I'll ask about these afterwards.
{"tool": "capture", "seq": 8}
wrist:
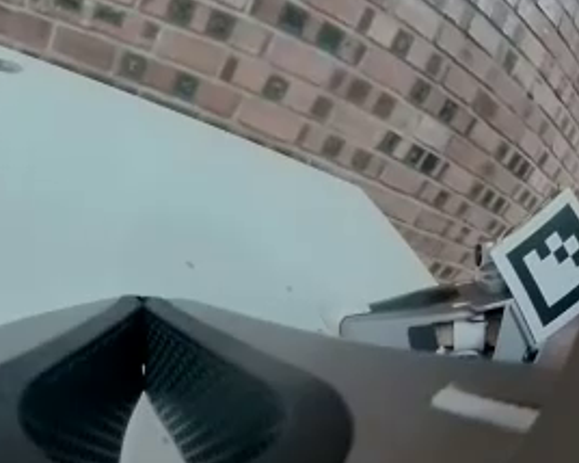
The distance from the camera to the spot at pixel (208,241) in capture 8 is 30 cm.
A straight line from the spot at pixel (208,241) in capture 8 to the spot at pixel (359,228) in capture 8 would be 31 cm long.
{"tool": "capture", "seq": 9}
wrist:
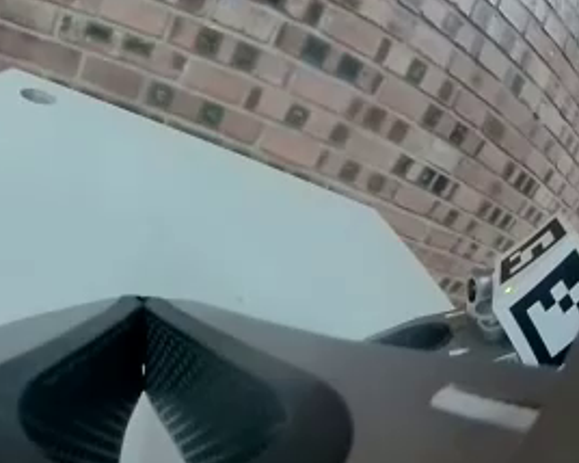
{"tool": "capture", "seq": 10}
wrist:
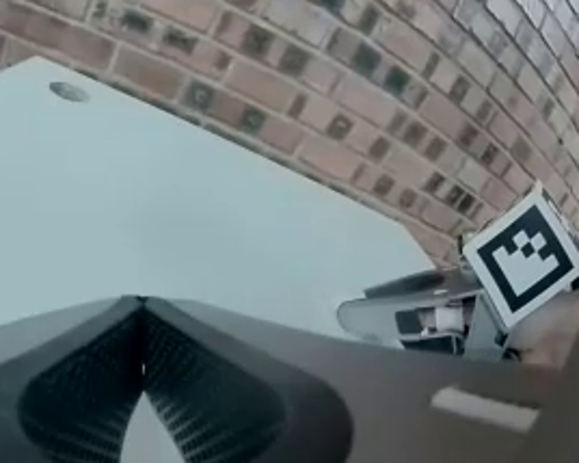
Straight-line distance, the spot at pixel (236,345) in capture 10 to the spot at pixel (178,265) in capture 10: 18 cm.
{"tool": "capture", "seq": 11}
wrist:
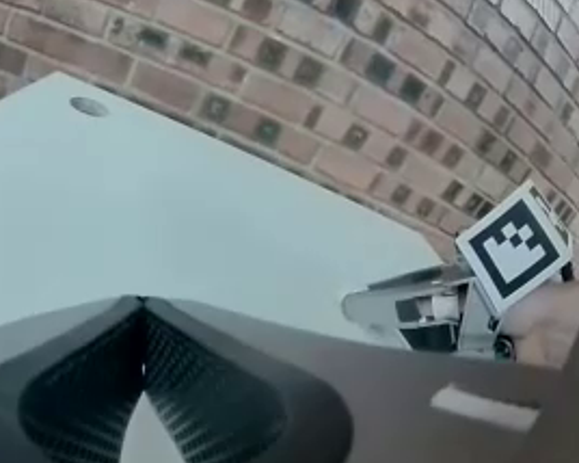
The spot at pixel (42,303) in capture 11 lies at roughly 16 cm from the camera.
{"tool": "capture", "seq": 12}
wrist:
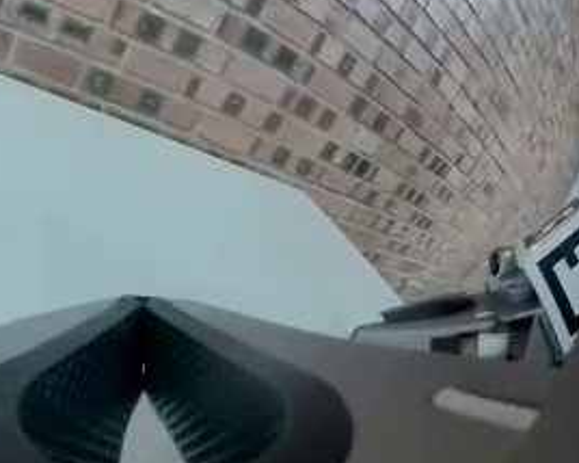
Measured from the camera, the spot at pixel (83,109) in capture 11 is 35 cm away.
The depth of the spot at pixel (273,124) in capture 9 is 61 cm.
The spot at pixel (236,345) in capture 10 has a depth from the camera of 9 cm.
